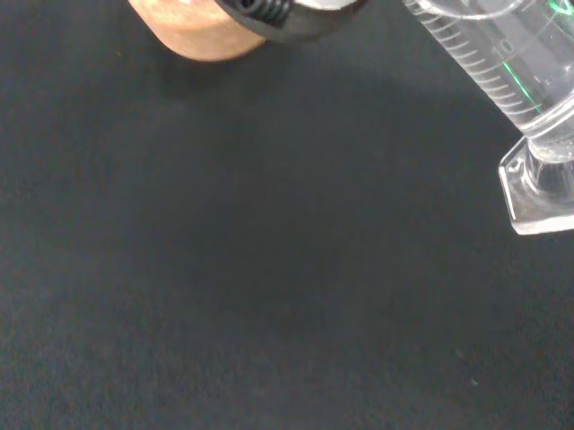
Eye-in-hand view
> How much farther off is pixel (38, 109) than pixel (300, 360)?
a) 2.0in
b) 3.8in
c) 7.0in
a
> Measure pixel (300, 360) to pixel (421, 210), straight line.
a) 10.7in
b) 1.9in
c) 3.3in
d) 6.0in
c
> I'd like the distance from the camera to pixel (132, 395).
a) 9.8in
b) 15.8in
a
